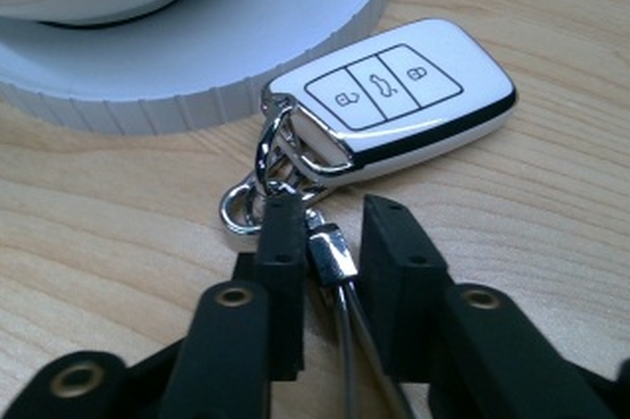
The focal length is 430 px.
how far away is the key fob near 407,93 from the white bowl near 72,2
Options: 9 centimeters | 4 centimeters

9 centimeters

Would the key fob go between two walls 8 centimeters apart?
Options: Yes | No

Yes

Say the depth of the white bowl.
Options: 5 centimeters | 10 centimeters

10 centimeters

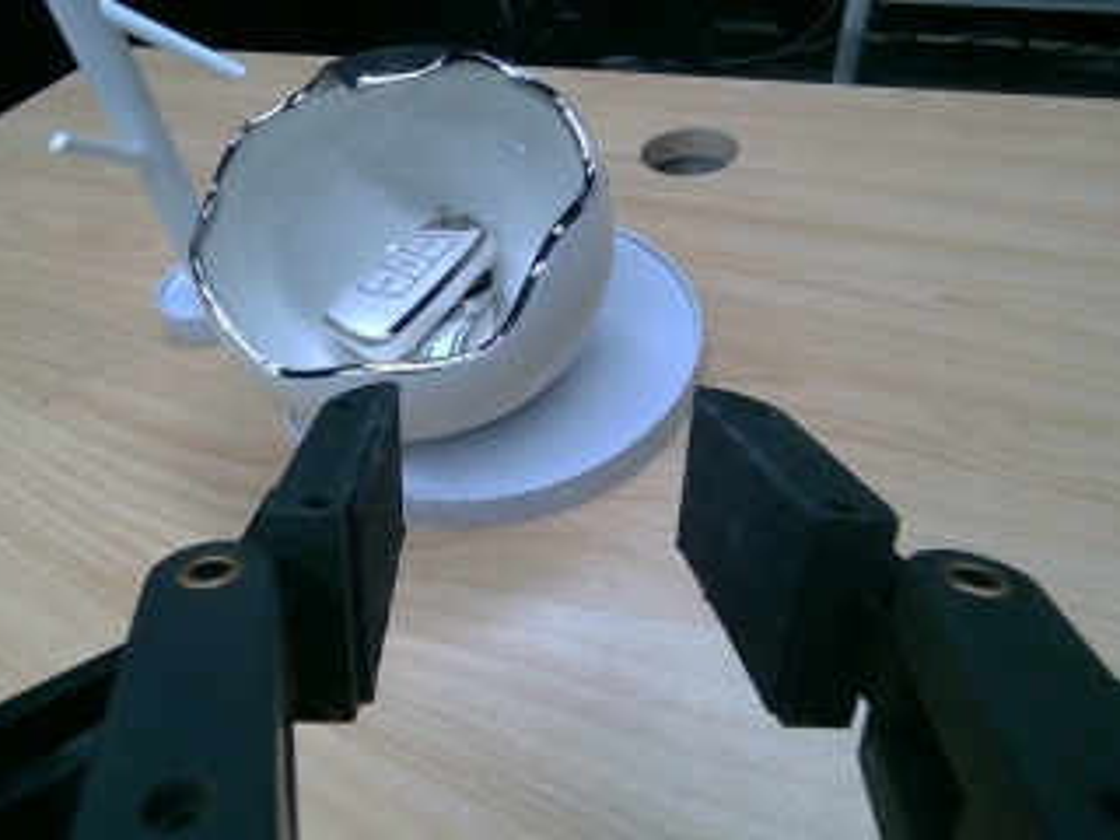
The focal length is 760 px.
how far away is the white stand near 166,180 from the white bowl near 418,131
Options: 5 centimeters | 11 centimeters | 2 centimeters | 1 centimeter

11 centimeters

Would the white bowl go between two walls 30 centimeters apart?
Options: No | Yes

Yes

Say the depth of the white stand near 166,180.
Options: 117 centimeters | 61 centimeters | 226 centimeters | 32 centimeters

32 centimeters

